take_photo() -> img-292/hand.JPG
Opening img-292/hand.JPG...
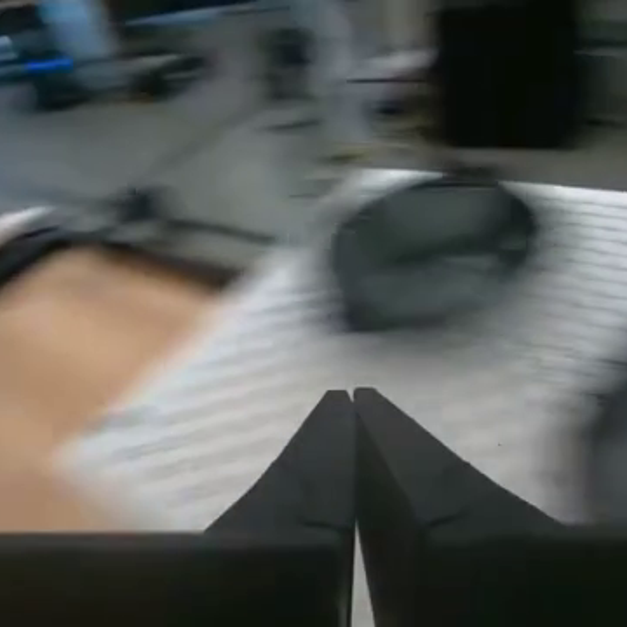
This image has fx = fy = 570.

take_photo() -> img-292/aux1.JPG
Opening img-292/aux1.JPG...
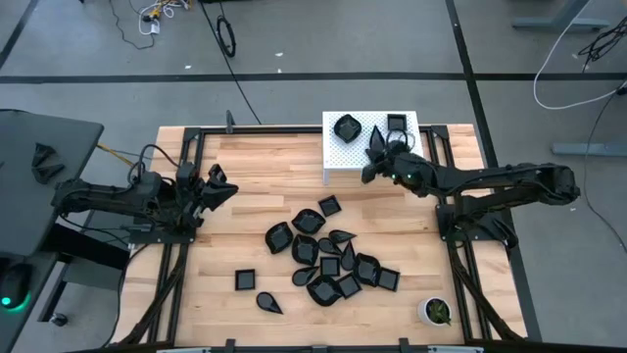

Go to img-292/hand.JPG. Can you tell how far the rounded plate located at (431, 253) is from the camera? 21 cm
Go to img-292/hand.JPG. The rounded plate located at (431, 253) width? 8 cm
